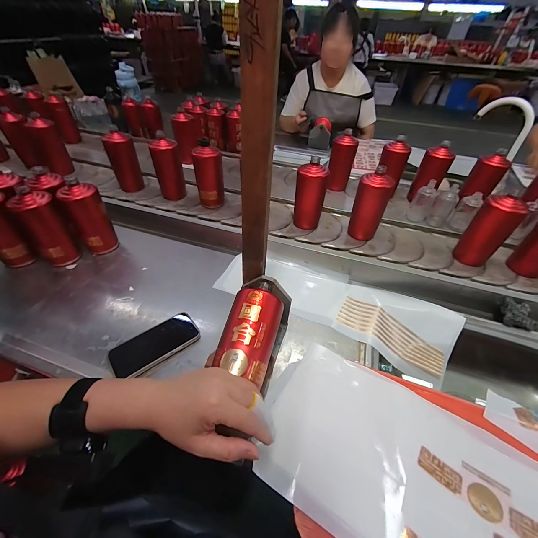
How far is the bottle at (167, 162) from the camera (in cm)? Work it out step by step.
Edges: (158, 130), (177, 201)
Actual size parallel to the image plane ≈ 22.8 cm
Size in pixels = √((177 - 158)² + (201 - 130)²) = 73 px
Focal length ≈ 260 px
Distance from the camera = focal length · actual size / size in pixels = 260 · 22.8 / 73 = 81.2 cm
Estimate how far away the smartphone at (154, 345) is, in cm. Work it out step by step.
Edges: (111, 369), (196, 325)
Actual size parallel to the image plane ≈ 18.0 cm
Size in pixels = √((196 - 111)² + (369 - 325)²) = 96 px
Distance from the camera = focal length · actual size / size in pixels = 260 · 18.0 / 96 = 48.8 cm
